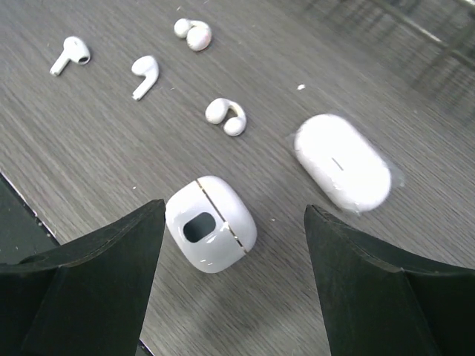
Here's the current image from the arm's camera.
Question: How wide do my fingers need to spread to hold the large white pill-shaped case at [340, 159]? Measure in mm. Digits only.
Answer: 39

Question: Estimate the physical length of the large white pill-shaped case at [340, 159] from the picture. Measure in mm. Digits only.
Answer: 65

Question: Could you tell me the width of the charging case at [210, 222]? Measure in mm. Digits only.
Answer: 44

